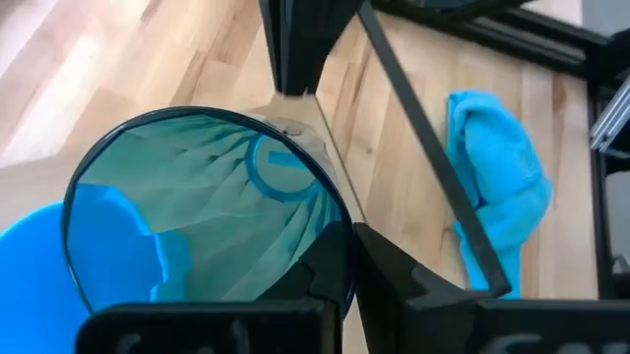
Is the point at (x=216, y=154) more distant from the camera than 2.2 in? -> Yes
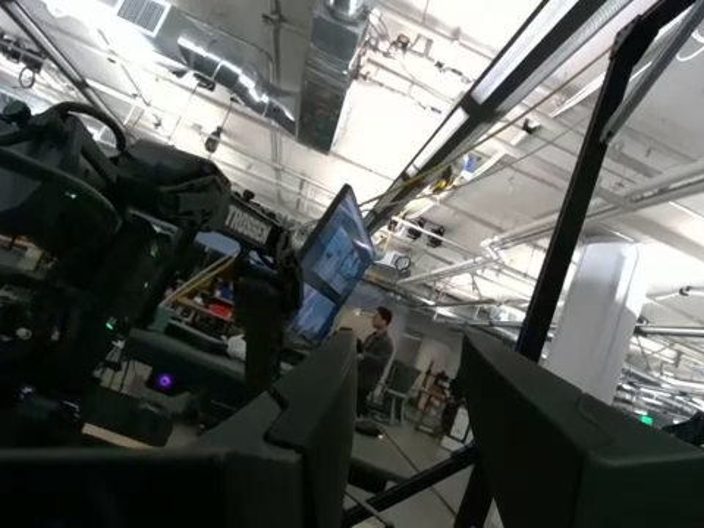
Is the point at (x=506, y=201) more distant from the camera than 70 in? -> Yes
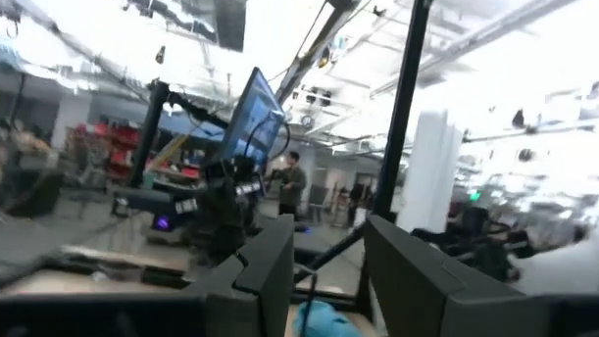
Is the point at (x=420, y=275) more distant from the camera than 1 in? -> Yes
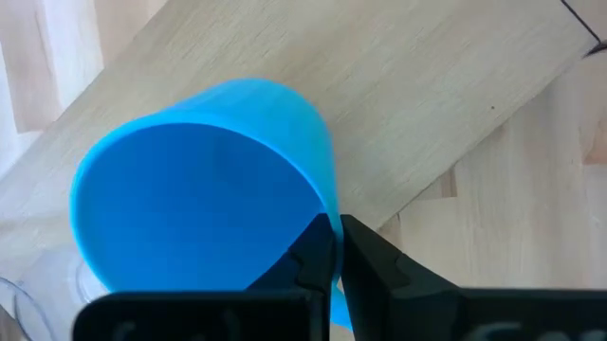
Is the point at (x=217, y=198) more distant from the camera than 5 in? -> Yes
